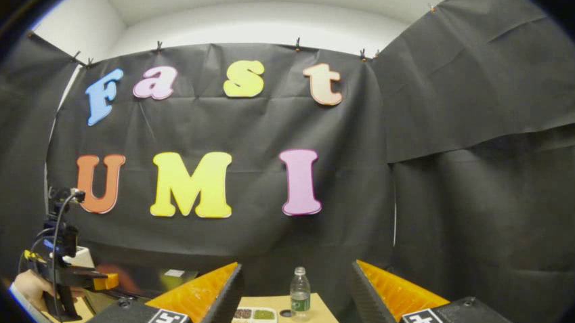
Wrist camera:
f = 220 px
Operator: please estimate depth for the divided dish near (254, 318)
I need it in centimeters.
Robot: approximately 52.7 cm
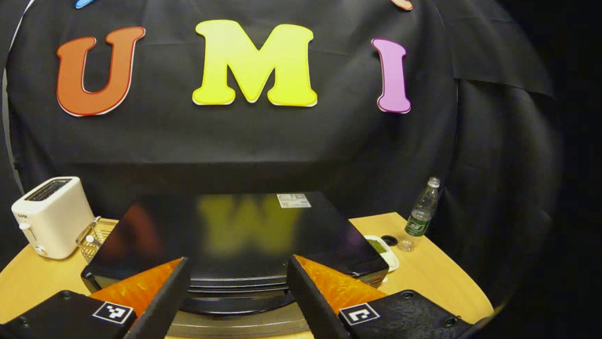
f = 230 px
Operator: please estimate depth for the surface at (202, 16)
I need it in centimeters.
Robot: approximately 37.1 cm
